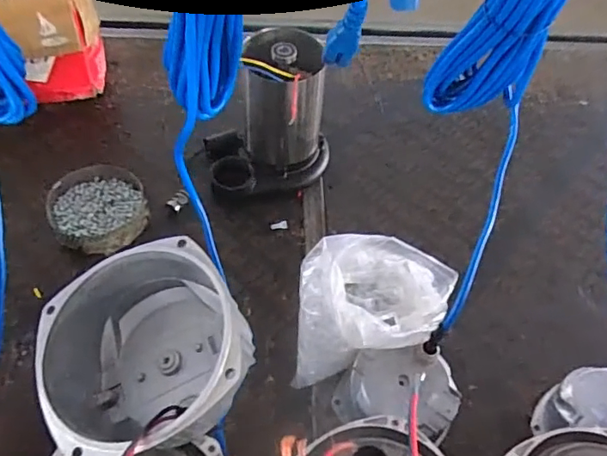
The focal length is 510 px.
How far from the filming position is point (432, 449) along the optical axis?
1.226 feet

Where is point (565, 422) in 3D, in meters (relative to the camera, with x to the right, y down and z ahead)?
(0.291, 0.216, 0.569)

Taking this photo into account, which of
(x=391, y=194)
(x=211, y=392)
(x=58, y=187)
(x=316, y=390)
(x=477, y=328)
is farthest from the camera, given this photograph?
(x=391, y=194)

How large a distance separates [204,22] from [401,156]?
1.830 feet

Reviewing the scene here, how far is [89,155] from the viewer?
0.854 m

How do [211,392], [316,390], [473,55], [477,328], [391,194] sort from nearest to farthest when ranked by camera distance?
[211,392] → [473,55] → [316,390] → [477,328] → [391,194]

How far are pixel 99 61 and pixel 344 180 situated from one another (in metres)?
0.527

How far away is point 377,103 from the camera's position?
1.006 m

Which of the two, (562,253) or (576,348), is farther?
(562,253)

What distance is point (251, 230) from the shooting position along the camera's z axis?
78.1 cm

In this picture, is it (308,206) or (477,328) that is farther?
(308,206)

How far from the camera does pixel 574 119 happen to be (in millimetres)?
1053

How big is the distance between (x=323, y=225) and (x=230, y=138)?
23.8 centimetres

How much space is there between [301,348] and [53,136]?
57.0 centimetres

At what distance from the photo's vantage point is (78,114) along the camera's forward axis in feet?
3.029

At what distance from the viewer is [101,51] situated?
0.982 m

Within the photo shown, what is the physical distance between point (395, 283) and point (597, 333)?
31.6 centimetres

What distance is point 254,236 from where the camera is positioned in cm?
77.5

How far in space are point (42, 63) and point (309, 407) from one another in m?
0.726

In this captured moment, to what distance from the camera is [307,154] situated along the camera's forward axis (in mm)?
837

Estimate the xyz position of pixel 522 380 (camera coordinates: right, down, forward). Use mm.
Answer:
(284, 198, 664)

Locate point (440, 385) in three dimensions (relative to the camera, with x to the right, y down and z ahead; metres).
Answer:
(0.154, 0.177, 0.575)
